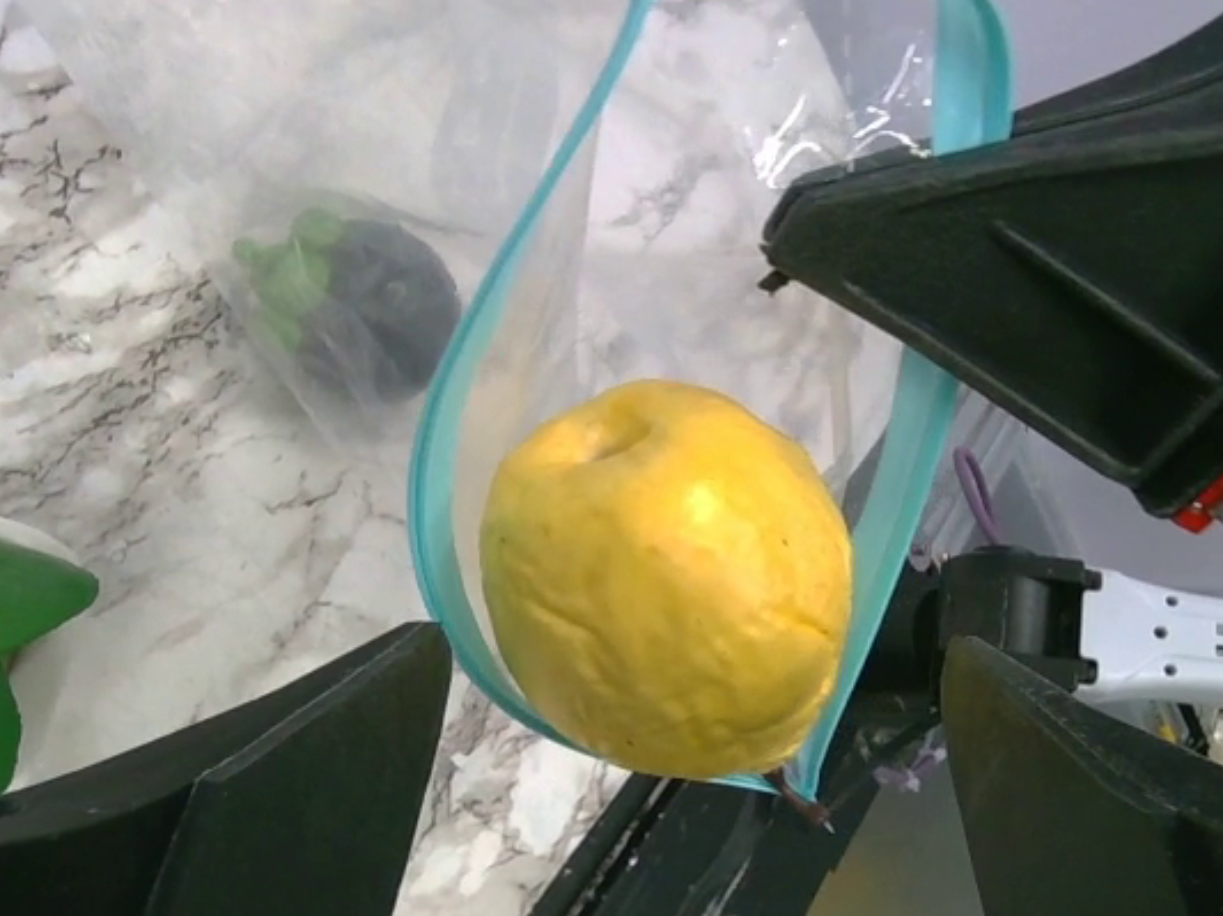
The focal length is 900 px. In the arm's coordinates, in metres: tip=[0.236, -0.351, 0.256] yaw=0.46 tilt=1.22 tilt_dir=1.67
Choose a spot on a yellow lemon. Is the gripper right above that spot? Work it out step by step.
Yellow lemon: at (666, 577)
Spot straight below the gripper: (686, 659)
Offset right in the picture ≈ -0.006 m
Offset up in the picture ≈ 0.013 m
Picture right, in the arm's axes = (cos(yaw), sin(yaw)) = (cos(0.46), sin(0.46)) = (0.896, 0.444)
Picture up, in the arm's axes = (-sin(yaw), cos(yaw)) = (-0.444, 0.896)
Move = offset right × picture right + offset up × picture up = -0.006 × (0.896, 0.444) + 0.013 × (-0.444, 0.896) = (-0.011, 0.009) m
New position = tip + move = (0.236, -0.351) + (-0.011, 0.009) = (0.225, -0.342) m
Distance to move = √((-0.011)² + 0.009²) = 0.014 m
Lined up (within 0.02 m)? 0.014 < 0.02, so yes
